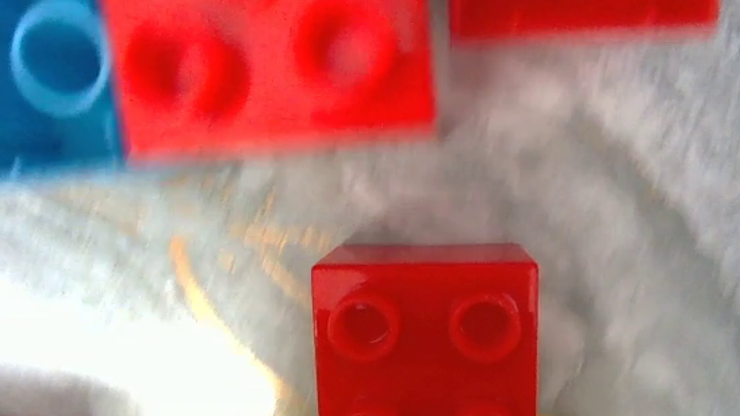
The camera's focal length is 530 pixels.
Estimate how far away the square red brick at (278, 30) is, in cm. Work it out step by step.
Actual size ≈ 3.1 cm
Edges: (111, 41), (427, 21)
Size in pixels = √((427 − 111)² + (41 − 21)²) = 317 px
Depth = focal length × actual size / size in pixels = 530 × 3.1 / 317 = 5.2 cm
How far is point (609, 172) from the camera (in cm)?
8.8
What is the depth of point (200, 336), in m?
0.096
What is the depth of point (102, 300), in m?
0.096
